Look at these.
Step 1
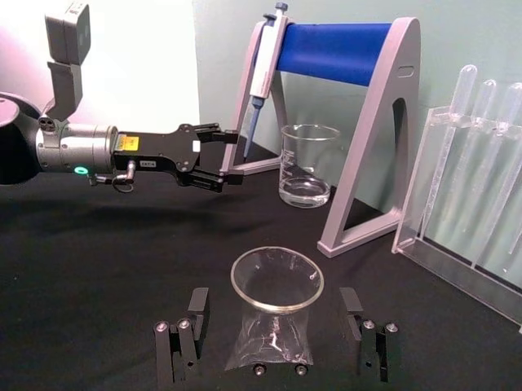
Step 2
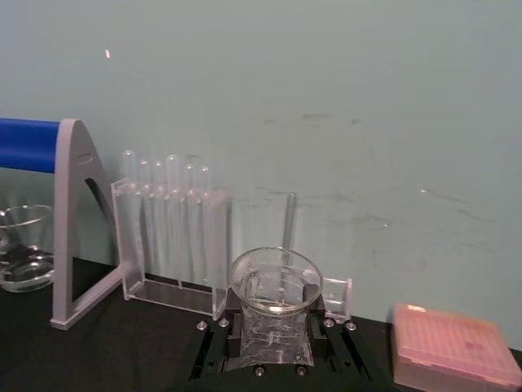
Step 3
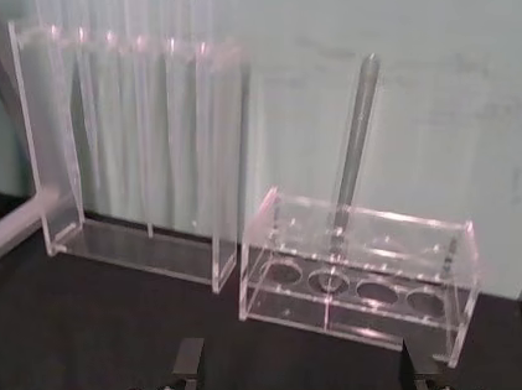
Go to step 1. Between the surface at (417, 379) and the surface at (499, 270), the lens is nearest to the surface at (417, 379).
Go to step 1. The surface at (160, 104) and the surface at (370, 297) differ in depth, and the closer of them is the surface at (370, 297).
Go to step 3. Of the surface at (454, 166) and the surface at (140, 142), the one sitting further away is the surface at (140, 142).
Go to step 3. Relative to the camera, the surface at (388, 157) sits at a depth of 0.369 m.
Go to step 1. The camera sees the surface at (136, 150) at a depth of 0.362 m.
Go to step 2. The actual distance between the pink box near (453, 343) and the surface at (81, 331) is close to 0.460 m.
